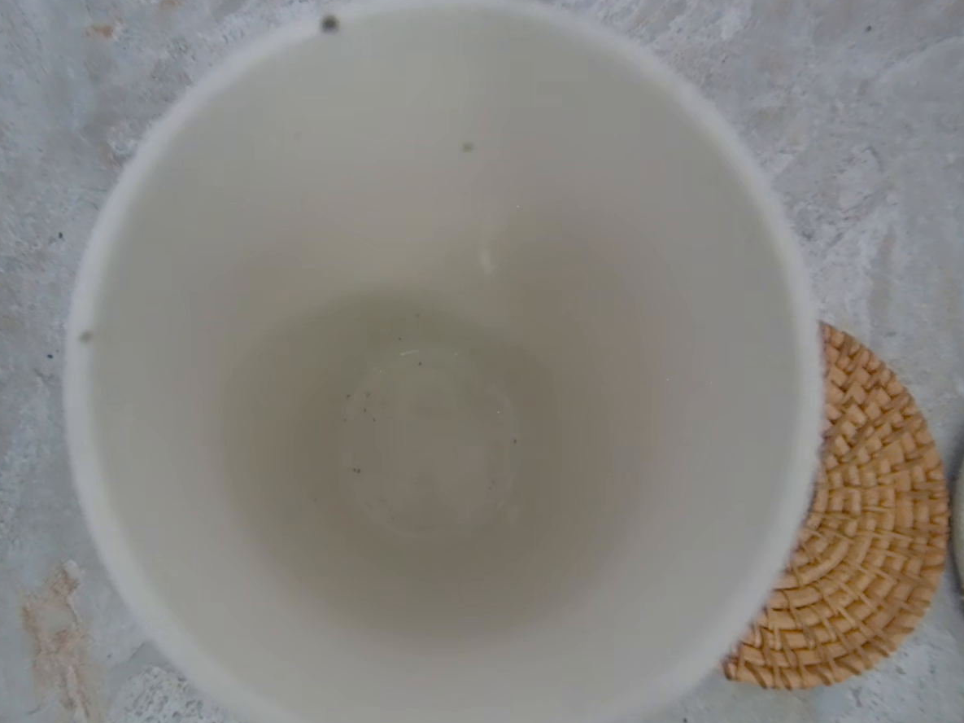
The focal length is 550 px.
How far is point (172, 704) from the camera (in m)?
0.161
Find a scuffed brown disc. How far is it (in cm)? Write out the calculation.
Location: (868, 558)
Edges: (814, 685), (901, 384)
Apparent size = √((901 - 814)² + (685 - 384)²) = 313 px
Physical size ≈ 9.0 cm
Depth = focal length · physical size / apparent size = 550 · 9.0 / 313 = 15.8 cm
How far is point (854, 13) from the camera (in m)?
0.201
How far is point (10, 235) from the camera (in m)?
0.188
